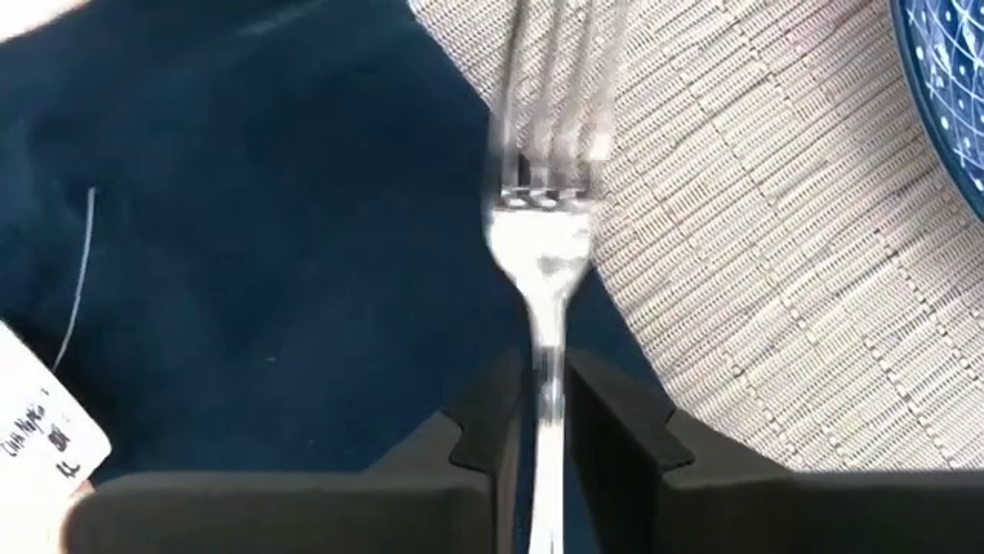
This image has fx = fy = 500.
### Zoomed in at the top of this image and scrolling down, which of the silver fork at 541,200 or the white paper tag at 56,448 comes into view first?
The silver fork

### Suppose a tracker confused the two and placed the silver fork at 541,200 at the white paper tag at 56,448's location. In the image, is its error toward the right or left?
Left

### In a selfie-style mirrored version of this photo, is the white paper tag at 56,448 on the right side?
Yes

